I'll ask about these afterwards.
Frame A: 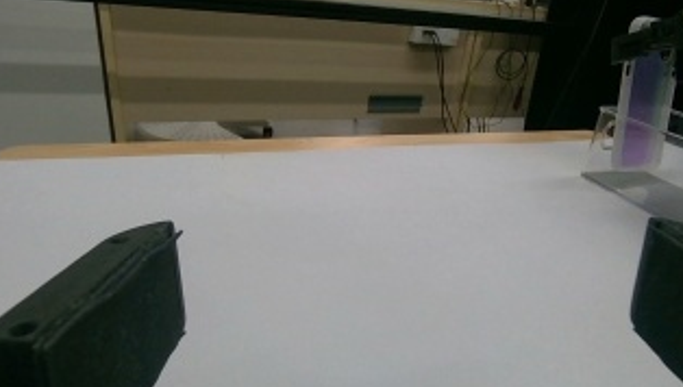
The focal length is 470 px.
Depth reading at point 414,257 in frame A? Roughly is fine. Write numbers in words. Thirty-two centimetres
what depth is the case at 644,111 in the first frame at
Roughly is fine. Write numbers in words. Forty-five centimetres
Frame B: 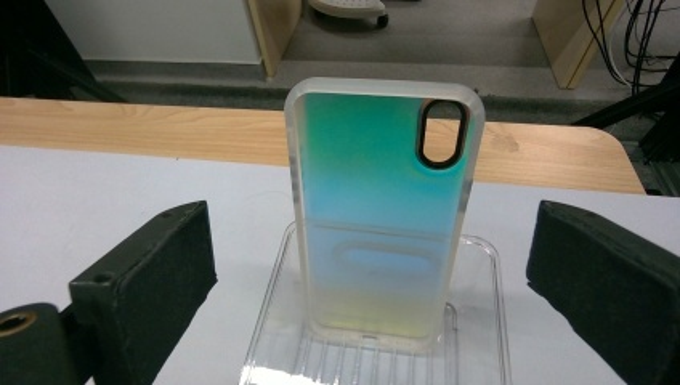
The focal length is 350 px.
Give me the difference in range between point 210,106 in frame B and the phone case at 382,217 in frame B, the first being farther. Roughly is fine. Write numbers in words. One hundred twenty-six centimetres
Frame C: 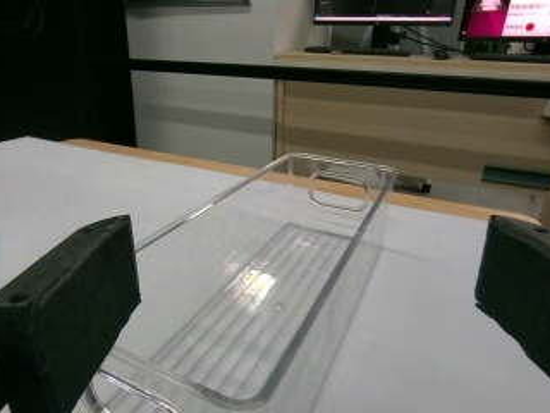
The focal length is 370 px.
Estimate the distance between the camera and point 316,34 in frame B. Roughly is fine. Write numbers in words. One hundred seventy centimetres
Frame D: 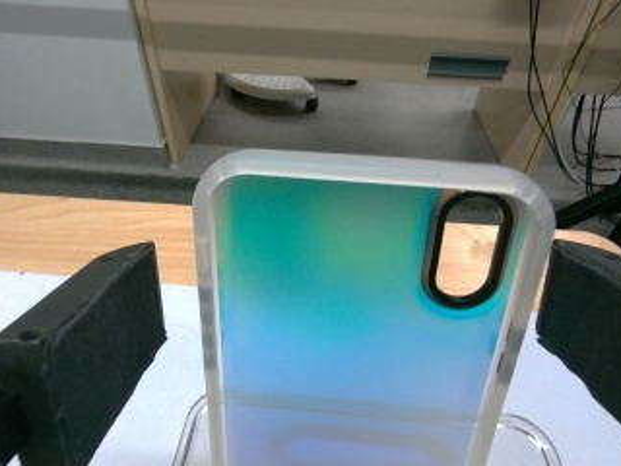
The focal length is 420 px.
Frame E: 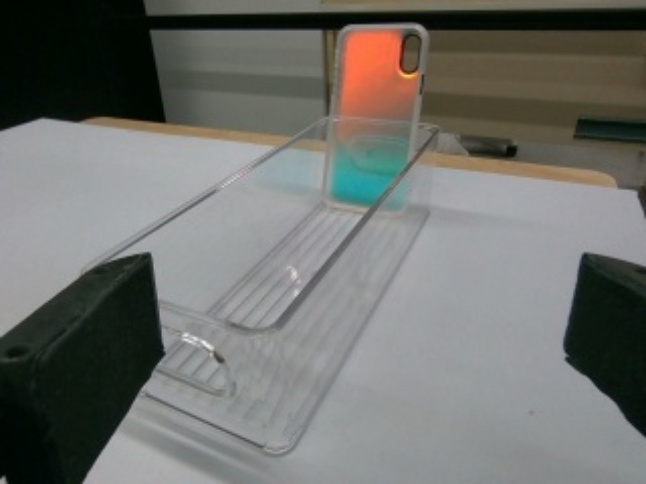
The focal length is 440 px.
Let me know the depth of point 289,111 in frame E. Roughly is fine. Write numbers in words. One hundred sixty-seven centimetres
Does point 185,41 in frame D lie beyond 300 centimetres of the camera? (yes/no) No
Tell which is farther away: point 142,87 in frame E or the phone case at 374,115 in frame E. Point 142,87 in frame E
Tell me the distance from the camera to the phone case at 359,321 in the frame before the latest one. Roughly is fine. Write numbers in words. Ten centimetres
